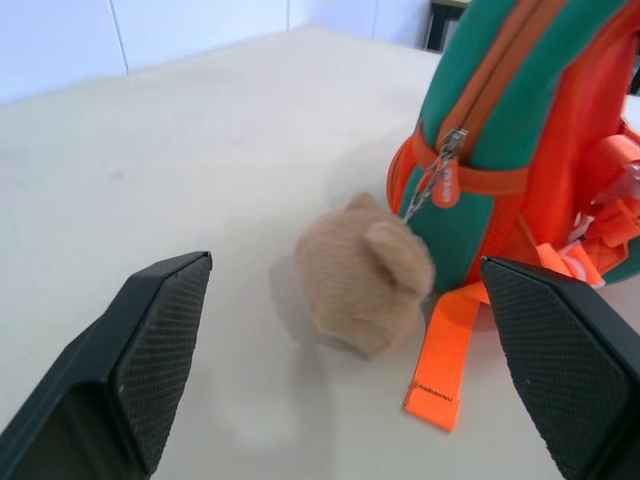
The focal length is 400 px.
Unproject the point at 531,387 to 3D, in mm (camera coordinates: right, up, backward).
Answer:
(44, -31, -81)

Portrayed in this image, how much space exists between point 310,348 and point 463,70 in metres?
0.166

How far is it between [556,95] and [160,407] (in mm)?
197

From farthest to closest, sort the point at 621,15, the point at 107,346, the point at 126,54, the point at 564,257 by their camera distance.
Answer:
the point at 126,54, the point at 564,257, the point at 621,15, the point at 107,346

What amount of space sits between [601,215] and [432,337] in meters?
0.119

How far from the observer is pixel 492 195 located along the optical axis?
206 mm

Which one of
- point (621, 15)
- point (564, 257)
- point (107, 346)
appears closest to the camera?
point (107, 346)

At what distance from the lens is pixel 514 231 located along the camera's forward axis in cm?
21.7

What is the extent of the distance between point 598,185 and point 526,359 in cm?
18.6

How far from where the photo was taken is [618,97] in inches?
7.91

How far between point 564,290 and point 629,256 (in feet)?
0.686

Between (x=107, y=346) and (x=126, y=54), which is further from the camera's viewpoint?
(x=126, y=54)

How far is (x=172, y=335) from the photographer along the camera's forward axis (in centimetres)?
7.6

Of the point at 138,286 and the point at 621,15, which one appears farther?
the point at 621,15

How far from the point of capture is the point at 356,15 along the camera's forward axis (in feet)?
2.885

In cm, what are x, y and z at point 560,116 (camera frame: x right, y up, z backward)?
(11.3, 5.9, -18.3)

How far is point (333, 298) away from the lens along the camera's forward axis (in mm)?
199

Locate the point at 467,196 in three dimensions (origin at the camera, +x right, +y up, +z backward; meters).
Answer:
(0.079, 0.024, -0.211)

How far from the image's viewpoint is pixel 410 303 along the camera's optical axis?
20.0 centimetres

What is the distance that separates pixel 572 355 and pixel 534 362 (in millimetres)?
12

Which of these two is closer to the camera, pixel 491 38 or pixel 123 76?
pixel 491 38

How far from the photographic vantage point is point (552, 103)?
17.8 centimetres

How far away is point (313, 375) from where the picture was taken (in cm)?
21.2
